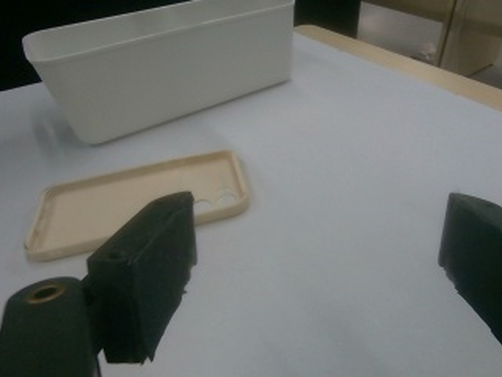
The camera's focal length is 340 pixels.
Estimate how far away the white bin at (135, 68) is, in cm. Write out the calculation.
Actual size ≈ 25.7 cm
Opposite edges: (50, 90), (291, 43)
Apparent size = √((291 - 50)² + (90 - 43)²) = 246 px
Depth = focal length × actual size / apparent size = 340 × 25.7 / 246 = 35.5 cm
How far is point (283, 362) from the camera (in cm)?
19.0
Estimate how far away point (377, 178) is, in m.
0.300
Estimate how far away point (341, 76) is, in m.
0.452
